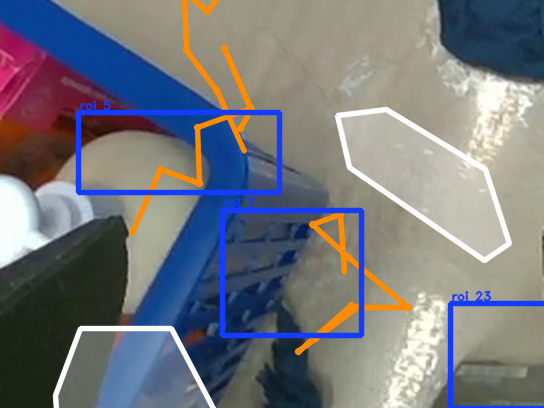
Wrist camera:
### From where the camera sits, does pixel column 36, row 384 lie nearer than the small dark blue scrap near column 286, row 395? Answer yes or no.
Yes.

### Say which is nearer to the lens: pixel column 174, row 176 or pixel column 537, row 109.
Pixel column 174, row 176.

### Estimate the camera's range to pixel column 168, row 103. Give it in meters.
~0.235m.

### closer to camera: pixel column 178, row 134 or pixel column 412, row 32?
Pixel column 178, row 134.

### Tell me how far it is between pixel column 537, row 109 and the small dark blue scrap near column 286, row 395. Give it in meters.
~0.197m.

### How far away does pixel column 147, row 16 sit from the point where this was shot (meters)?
~0.467m.

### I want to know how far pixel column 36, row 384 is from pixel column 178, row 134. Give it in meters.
~0.125m.

